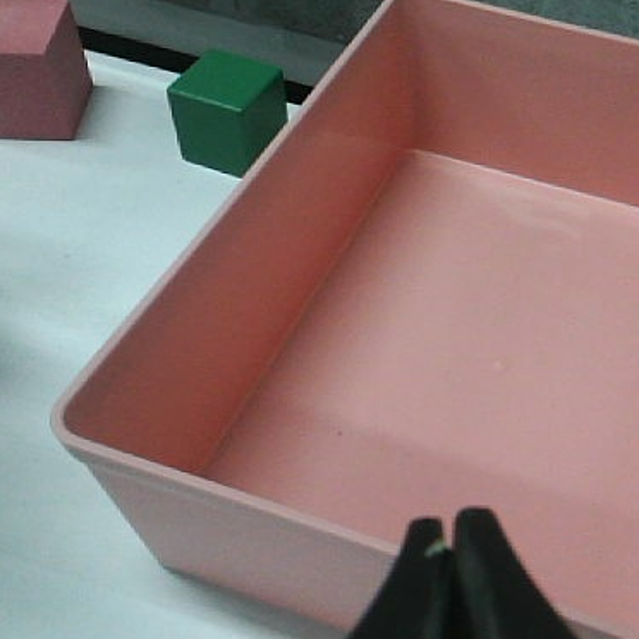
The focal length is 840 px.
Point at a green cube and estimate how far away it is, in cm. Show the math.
Location: (229, 102)
Endpoints: (210, 166), (240, 57)
Size in pixels = sqrt((240 - 210)^2 + (166 - 57)^2) = 113 px
Physical size: about 6.6 cm
Depth = focal length * physical size / size in pixels = 840 * 6.6 / 113 = 49.1 cm
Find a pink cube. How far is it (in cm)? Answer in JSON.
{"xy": [11, 57], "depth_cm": 47.9}
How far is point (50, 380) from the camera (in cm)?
41.0
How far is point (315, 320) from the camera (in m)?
0.440
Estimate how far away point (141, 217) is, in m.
0.487
